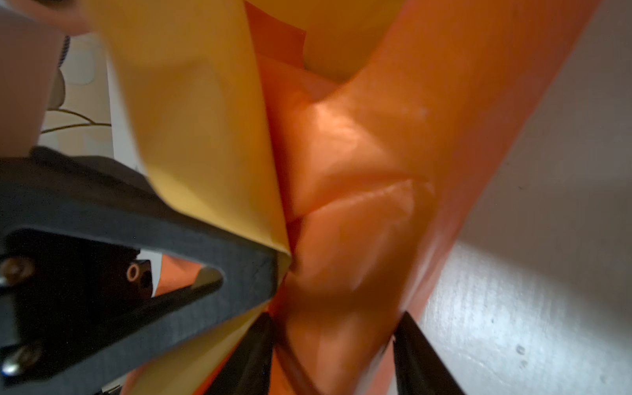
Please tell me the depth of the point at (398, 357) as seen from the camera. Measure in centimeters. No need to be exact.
9 cm
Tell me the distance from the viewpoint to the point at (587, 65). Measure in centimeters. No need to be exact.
8 cm
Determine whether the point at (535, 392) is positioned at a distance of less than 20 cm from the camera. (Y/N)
Y
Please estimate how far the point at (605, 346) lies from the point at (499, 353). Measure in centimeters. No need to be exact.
4 cm
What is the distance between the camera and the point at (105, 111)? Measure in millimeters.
572 mm
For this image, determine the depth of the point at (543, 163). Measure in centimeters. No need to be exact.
9 cm
